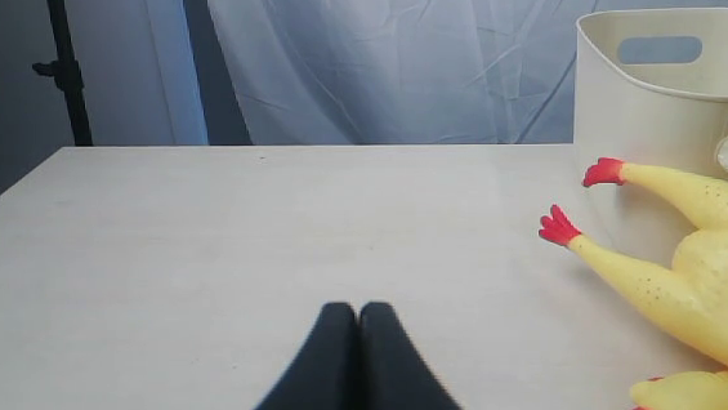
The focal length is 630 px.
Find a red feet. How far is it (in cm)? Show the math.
Location: (555, 231)
Edges: (544, 239), (567, 219)
Apparent size = sqrt((567 - 544)^2 + (239 - 219)^2) = 30 px
Real size: about 2.2 cm
Depth = focal length * real size / apparent size = 630 * 2.2 / 30 = 46.2 cm
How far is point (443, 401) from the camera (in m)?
0.083
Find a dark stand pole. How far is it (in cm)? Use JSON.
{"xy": [66, 74], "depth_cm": 80.5}
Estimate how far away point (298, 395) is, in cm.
8.3
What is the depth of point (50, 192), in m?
0.642
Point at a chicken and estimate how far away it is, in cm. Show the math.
Location: (708, 302)
Edges: (645, 316), (723, 180)
Apparent size = sqrt((723 - 645)^2 + (316 - 180)^2) = 157 px
Real size: about 8.7 cm
Depth = focal length * real size / apparent size = 630 * 8.7 / 157 = 34.9 cm
